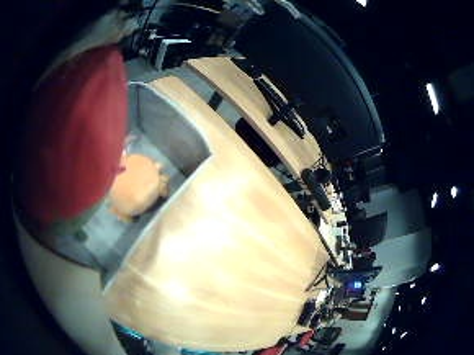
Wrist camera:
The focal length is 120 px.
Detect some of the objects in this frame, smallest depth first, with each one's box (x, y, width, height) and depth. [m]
- orange plush toy: [110, 154, 58, 67]; 0.186 m
- wooden desk: [186, 57, 157, 167]; 0.601 m

